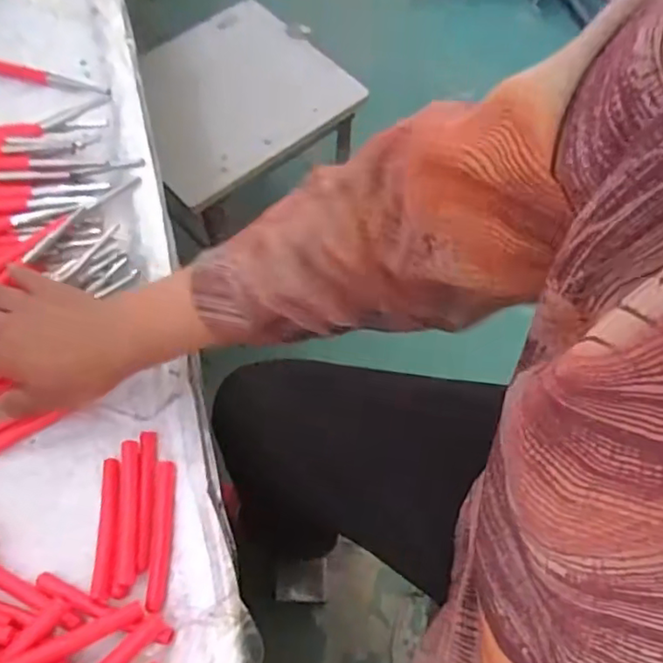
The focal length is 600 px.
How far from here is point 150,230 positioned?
1.743ft

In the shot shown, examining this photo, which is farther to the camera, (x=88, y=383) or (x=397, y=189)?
(x=88, y=383)

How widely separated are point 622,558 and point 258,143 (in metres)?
0.798

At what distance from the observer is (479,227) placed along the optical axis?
0.942 feet

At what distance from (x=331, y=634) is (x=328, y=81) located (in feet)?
2.728

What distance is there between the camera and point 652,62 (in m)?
0.208

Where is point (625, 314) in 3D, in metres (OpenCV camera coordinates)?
(0.097, -0.005, 0.208)

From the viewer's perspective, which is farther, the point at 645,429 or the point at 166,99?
the point at 166,99

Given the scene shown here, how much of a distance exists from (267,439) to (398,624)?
55.1cm

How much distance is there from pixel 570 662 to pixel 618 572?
47 millimetres

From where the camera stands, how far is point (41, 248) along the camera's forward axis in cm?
52.1

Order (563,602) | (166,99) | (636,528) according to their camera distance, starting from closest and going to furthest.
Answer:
(636,528)
(563,602)
(166,99)

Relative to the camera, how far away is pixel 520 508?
0.269m

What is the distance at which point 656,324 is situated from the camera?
199 millimetres

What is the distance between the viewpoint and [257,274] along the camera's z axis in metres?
0.370

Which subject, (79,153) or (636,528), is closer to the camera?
(636,528)

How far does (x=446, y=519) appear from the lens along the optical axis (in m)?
0.479

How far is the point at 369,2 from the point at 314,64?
71.0 centimetres

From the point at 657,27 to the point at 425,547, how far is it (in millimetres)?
383

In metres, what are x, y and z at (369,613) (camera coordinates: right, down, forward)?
(0.057, 0.432, 0.893)

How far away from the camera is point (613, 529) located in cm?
22.1

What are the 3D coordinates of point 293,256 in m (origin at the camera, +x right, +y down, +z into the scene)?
(-0.023, -0.044, 0.363)

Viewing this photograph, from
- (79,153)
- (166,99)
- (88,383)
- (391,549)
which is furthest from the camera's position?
(166,99)
